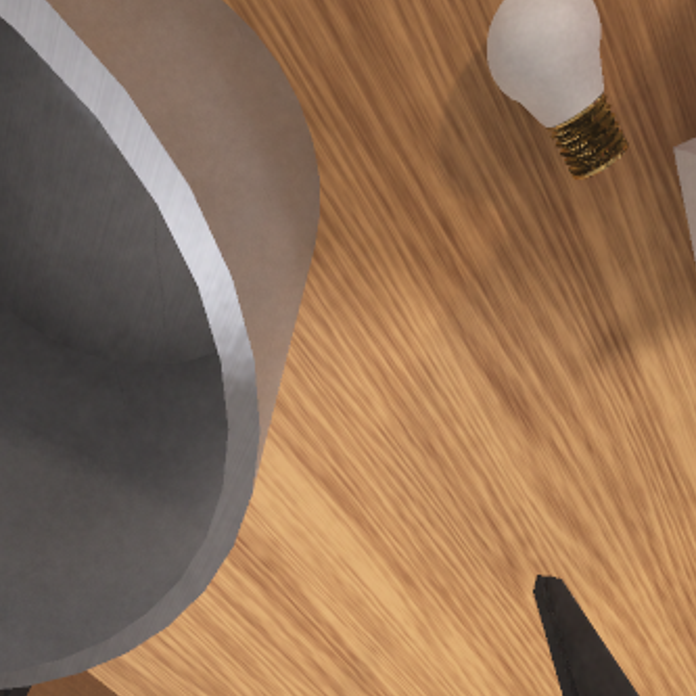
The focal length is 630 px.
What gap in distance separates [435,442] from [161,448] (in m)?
0.079

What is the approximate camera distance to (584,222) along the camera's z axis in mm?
146

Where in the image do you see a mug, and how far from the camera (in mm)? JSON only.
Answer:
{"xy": [19, 281], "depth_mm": 151}

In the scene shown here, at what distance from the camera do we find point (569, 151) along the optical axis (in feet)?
0.419

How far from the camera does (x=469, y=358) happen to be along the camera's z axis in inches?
6.30

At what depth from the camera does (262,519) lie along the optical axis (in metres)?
0.182

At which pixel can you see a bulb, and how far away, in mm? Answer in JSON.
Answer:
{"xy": [557, 70], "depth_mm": 117}

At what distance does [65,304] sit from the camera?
0.153 meters

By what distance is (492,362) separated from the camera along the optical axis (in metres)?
0.160

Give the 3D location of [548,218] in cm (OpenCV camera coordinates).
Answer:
(4.5, -2.9, 14.6)

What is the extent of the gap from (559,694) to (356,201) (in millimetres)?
186

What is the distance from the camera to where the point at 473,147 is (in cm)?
14.1

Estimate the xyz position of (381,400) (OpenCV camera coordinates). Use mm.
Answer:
(9, 14, 165)

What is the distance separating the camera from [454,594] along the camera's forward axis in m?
0.193
